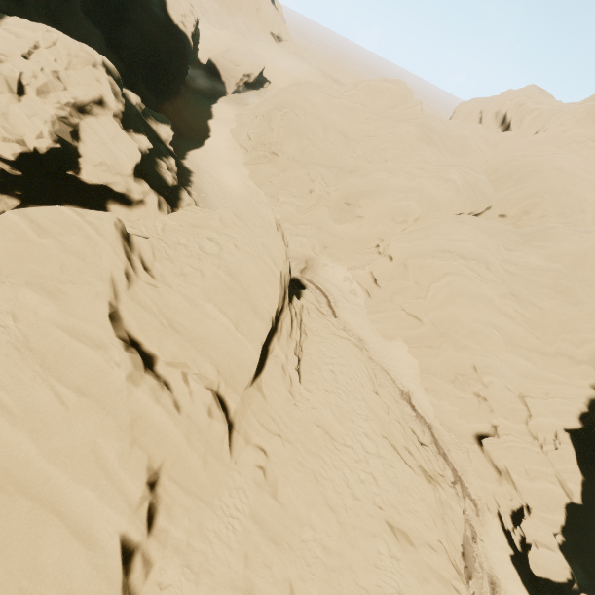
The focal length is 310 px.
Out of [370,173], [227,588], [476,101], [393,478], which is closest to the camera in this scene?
[227,588]

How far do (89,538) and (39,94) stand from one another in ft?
78.2

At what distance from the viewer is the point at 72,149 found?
1964 centimetres

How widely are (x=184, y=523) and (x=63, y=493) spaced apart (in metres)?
3.19

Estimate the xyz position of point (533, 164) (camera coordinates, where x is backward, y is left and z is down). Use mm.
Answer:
(-31612, -23891, -13552)

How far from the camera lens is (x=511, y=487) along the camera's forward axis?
69.8 ft

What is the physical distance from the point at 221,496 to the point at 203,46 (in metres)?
77.6

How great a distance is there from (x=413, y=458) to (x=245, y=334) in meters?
10.9

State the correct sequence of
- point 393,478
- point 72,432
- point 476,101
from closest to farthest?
1. point 72,432
2. point 393,478
3. point 476,101

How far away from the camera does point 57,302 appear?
8612mm

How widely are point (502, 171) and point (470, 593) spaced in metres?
36.3

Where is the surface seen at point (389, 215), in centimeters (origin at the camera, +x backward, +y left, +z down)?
(-3107, -912, -818)

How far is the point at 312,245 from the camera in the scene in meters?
34.2

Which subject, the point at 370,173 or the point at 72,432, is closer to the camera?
the point at 72,432

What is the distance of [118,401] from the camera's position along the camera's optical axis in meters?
7.90

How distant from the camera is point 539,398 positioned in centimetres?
2283

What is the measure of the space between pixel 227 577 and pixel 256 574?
1024 mm

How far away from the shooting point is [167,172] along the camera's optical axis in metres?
28.2

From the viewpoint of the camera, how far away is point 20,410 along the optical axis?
742cm

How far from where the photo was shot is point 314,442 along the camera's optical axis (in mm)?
13285

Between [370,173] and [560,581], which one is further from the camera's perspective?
[370,173]

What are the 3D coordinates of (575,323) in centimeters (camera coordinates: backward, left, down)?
(-2416, -2132, 201)

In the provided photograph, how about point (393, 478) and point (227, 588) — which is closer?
point (227, 588)
